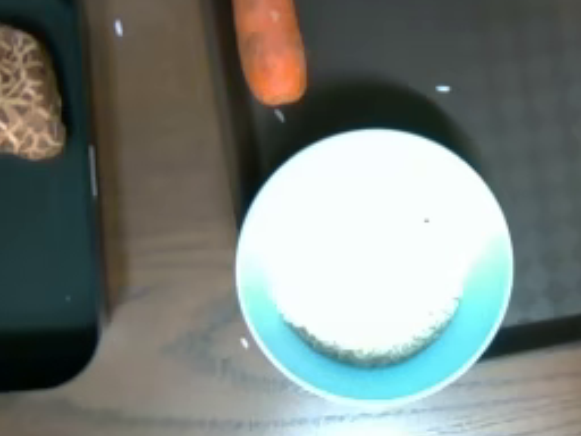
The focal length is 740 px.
camera to point (409, 187) distance pls
Use centimeters. Round it. Answer in a sentence.

The camera is separated from point (409, 187) by 34 cm.

what is distance between point (380, 305) and point (259, 69)
Use centimeters. Round it. Answer in a sentence.

The estimated distance from point (259, 69) to point (380, 305) is 12 cm.

What is the distance between the camera and point (470, 232)? Use centimeters. Round it. Answer in a sentence.

Looking through the camera, point (470, 232) is about 33 cm away.

